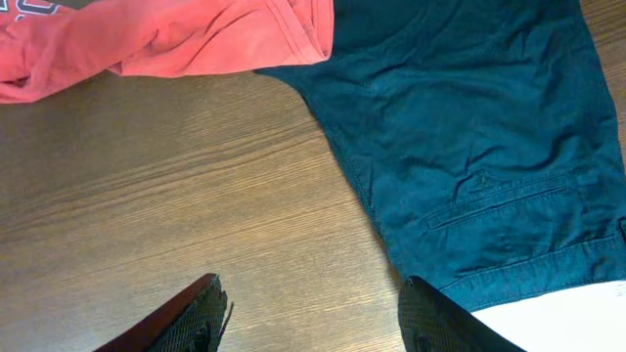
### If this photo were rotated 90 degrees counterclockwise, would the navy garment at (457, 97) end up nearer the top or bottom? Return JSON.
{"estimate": "top"}

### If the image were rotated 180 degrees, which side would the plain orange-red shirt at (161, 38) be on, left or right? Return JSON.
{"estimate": "right"}

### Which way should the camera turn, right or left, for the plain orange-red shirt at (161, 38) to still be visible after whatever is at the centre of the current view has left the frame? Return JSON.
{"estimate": "left"}

